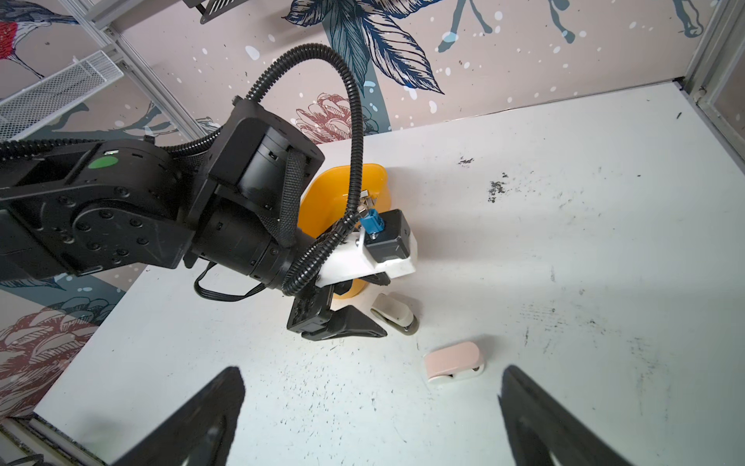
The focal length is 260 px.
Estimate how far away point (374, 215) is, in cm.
19.9
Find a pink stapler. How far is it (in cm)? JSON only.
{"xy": [454, 363], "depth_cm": 27.9}
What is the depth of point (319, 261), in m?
0.210
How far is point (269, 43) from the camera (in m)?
0.610
